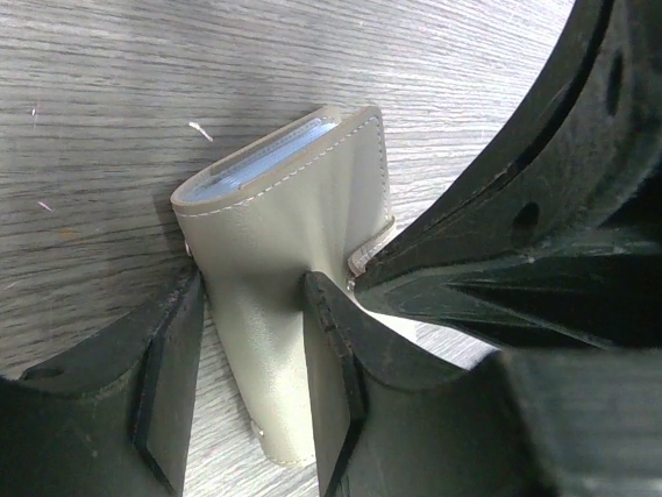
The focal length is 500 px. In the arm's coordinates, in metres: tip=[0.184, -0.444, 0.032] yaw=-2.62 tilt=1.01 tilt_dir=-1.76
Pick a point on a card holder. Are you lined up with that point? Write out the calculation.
Card holder: at (290, 242)
Where the gripper would land if lowered vertically: (251, 282)
Offset right in the image ≈ 0.003 m
Offset up in the image ≈ 0.013 m
Image right, in the arm's axes = (cos(yaw), sin(yaw)) = (cos(-2.62), sin(-2.62)) = (-0.867, -0.498)
Image up, in the arm's axes = (-sin(yaw), cos(yaw)) = (0.498, -0.867)
Move = offset right × image right + offset up × image up = 0.003 × (-0.867, -0.498) + 0.013 × (0.498, -0.867) = (0.004, -0.013) m
Target = tip + move = (0.184, -0.444) + (0.004, -0.013) = (0.188, -0.457) m
Length of the move = √(0.004² + (-0.013)²) = 0.014 m
Lined up (within 0.02 m)? 0.014 < 0.02, so yes
